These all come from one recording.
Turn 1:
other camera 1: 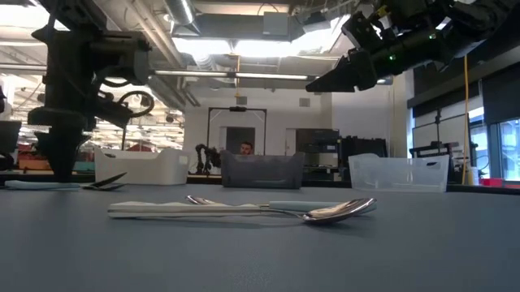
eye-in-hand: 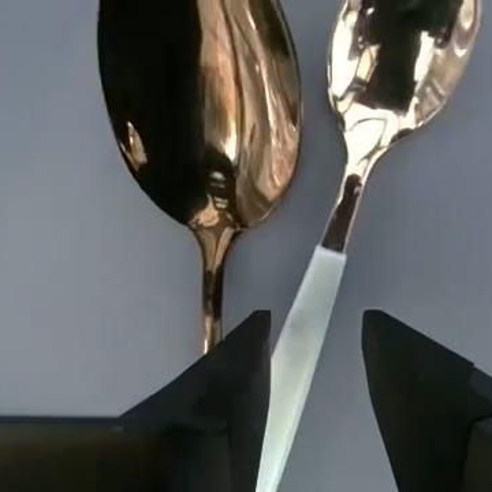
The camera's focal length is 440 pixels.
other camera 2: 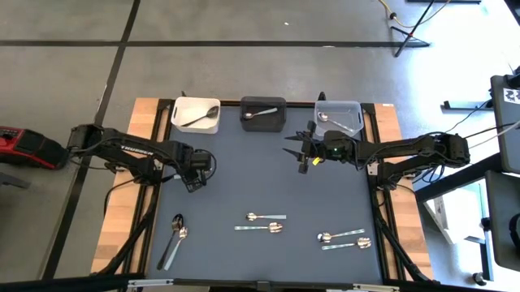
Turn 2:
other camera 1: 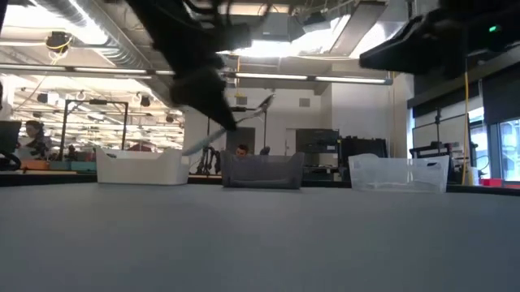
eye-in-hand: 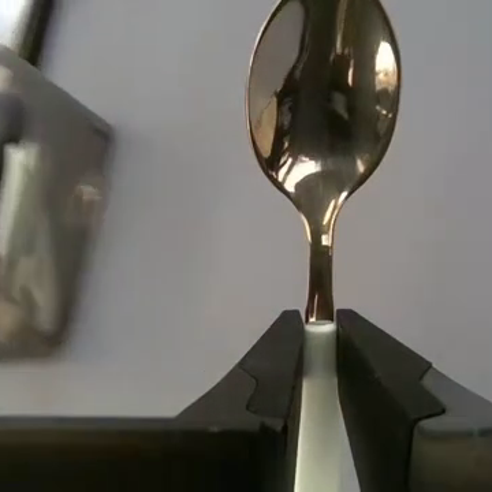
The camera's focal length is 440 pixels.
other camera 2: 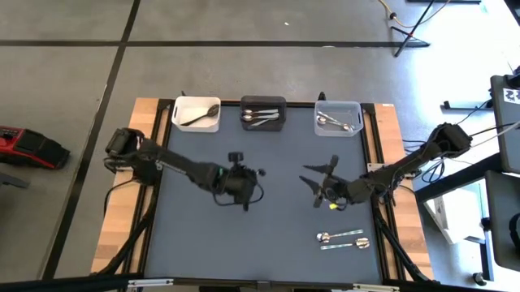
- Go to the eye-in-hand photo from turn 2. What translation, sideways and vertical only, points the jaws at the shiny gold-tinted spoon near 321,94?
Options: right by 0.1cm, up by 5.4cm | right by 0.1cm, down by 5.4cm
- right by 0.1cm, up by 5.4cm
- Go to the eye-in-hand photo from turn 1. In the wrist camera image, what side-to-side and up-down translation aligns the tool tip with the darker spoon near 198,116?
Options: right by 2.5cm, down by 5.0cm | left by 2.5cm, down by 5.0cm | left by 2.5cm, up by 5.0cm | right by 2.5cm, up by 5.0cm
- left by 2.5cm, up by 5.0cm
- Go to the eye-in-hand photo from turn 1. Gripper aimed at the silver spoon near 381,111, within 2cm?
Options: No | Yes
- No
